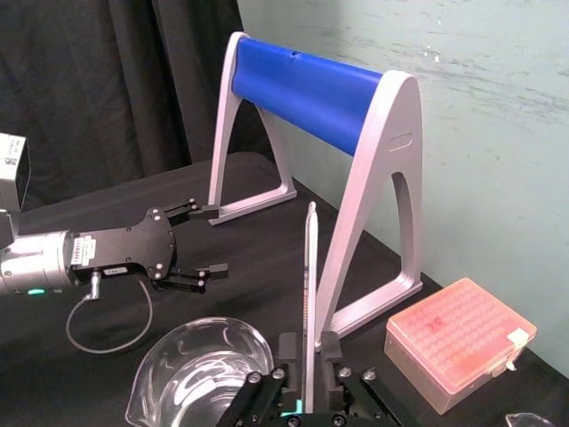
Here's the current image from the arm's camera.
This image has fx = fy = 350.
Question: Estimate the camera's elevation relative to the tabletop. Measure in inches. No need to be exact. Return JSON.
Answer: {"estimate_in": 13}

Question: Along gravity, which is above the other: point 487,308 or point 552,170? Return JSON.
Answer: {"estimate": "point 552,170"}

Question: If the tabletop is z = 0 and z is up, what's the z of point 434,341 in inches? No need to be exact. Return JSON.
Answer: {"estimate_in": 2}

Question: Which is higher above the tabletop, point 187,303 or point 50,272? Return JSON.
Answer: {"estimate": "point 50,272"}

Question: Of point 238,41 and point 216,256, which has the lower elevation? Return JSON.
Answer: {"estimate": "point 216,256"}

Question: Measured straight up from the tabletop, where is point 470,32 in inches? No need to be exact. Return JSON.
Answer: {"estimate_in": 10}

